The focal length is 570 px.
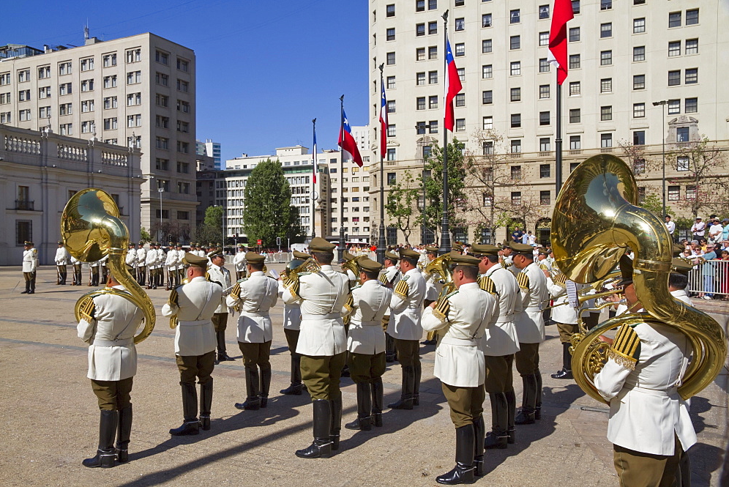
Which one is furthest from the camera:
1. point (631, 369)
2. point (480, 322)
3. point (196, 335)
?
point (196, 335)

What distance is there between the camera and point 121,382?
19.3ft

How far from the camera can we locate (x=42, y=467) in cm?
562

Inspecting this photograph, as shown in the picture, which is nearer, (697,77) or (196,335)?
(196,335)

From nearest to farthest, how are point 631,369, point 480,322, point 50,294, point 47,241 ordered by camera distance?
point 631,369 → point 480,322 → point 50,294 → point 47,241

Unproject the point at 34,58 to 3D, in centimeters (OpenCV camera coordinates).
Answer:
(-4523, -2524, 7783)

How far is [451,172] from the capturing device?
156 ft

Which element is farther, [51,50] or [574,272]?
[51,50]

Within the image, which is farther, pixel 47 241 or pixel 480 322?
pixel 47 241

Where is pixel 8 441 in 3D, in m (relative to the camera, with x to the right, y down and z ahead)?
(-3.94, 2.19, 6.28)

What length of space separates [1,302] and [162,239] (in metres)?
54.3

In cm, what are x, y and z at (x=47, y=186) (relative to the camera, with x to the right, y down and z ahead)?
(-2487, -448, 4466)

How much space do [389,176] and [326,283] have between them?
54.3 m

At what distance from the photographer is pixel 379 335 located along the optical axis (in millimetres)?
7339

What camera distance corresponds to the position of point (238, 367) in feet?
33.4

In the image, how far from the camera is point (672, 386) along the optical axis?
12.4 feet

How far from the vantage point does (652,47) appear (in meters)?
49.5

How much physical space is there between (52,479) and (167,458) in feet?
3.49

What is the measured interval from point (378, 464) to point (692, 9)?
180 feet

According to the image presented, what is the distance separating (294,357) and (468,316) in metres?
4.06

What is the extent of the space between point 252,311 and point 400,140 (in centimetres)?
5213

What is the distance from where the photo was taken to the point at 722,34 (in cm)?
4570

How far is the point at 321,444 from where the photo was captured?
6.06 m
